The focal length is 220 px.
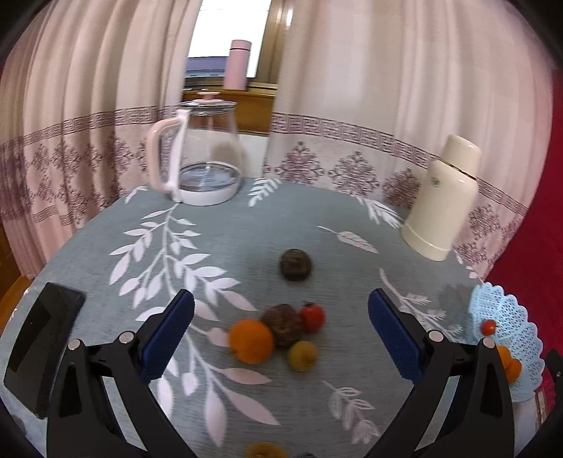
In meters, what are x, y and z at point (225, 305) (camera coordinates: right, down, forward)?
(-0.057, 0.079, 0.216)

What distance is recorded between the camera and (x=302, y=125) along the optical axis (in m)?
0.50

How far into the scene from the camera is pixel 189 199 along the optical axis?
376 mm

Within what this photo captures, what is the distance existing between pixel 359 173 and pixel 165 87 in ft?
1.95

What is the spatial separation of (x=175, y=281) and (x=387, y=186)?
1.896 feet

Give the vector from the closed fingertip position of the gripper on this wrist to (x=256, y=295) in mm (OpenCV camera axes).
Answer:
(-25, 38, 105)

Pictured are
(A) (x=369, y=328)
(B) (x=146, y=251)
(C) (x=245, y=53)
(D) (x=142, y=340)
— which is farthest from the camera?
(C) (x=245, y=53)

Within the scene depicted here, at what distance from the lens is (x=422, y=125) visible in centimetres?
46.6

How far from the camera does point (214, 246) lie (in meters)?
0.29

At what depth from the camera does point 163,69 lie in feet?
1.33

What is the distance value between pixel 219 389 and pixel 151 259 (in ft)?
0.60

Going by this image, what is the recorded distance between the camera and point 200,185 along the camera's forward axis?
0.36 m

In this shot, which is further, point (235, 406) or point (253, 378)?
point (253, 378)

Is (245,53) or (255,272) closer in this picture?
(255,272)

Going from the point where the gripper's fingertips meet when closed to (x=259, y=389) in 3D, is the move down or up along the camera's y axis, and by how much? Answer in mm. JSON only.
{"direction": "down", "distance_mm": 98}

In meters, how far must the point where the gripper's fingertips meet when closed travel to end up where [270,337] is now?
0.07

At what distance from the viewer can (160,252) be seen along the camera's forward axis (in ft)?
0.84

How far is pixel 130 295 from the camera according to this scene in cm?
19.2

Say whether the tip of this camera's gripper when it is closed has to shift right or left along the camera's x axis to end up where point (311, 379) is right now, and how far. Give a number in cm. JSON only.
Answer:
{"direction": "right", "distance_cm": 2.9}

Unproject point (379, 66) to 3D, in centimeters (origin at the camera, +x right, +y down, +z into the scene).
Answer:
(25.4, -41.7, 39.0)

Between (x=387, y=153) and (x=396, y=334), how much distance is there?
54.1 centimetres

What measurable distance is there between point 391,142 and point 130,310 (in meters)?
0.63

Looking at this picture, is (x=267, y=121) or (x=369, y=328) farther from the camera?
(x=267, y=121)

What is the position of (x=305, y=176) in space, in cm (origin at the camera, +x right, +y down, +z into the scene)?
(7.1, -14.7, 57.7)

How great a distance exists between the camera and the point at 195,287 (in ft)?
0.75

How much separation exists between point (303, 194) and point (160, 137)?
31.5 cm

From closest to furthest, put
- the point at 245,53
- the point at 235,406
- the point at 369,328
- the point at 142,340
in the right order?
1. the point at 142,340
2. the point at 235,406
3. the point at 369,328
4. the point at 245,53
